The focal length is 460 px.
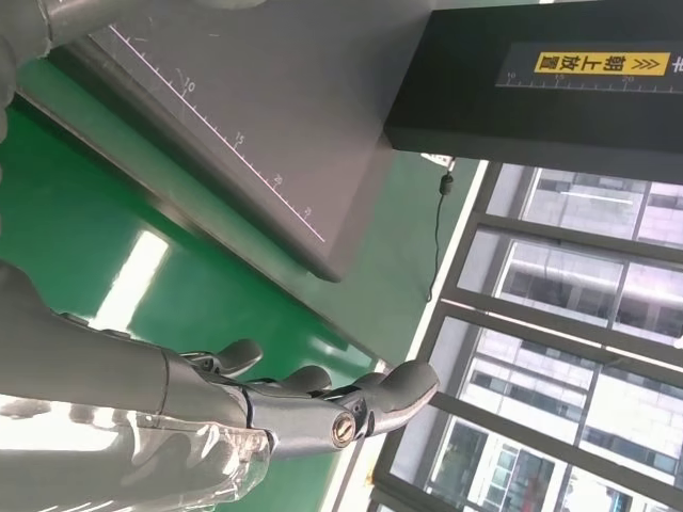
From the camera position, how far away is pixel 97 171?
276 mm

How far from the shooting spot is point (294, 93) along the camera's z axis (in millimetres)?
340

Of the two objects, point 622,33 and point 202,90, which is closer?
point 202,90

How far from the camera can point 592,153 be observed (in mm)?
389

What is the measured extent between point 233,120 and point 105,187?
92 mm

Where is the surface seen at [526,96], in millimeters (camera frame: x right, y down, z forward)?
(166, -144, 425)

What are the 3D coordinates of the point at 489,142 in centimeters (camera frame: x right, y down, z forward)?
(13.4, -10.4, 42.9)

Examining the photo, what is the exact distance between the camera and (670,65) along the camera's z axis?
0.388 metres

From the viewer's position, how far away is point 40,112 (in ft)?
0.749

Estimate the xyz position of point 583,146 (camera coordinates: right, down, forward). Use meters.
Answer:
(0.197, -0.090, 0.388)

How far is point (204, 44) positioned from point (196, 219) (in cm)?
12.2

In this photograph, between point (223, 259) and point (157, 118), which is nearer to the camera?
point (157, 118)

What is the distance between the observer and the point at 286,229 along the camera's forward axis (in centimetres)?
37.4

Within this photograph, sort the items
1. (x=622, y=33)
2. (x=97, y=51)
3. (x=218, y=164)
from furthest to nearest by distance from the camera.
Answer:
(x=622, y=33)
(x=218, y=164)
(x=97, y=51)

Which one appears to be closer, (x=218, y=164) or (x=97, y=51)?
(x=97, y=51)

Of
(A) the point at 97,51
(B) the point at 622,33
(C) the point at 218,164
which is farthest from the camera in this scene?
(B) the point at 622,33

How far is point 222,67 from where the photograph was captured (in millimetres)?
277

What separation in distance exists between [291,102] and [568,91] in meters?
0.247

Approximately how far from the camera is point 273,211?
35.1 centimetres

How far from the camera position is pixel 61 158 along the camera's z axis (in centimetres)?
25.6

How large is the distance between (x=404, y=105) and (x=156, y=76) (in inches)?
11.31

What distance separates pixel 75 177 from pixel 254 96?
124mm

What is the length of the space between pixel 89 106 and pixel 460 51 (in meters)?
0.369
